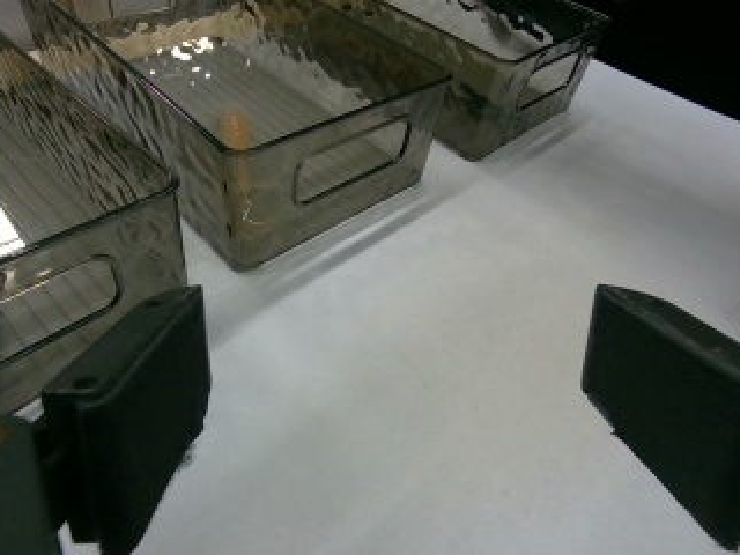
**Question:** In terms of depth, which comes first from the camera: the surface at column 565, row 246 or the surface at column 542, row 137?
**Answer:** surface at column 565, row 246

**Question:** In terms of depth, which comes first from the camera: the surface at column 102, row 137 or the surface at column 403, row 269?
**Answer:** surface at column 102, row 137

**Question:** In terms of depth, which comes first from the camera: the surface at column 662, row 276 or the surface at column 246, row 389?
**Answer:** surface at column 246, row 389

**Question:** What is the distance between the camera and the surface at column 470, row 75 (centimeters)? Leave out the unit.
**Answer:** 33.5

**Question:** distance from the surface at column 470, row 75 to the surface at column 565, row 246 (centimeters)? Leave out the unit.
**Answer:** 12.9

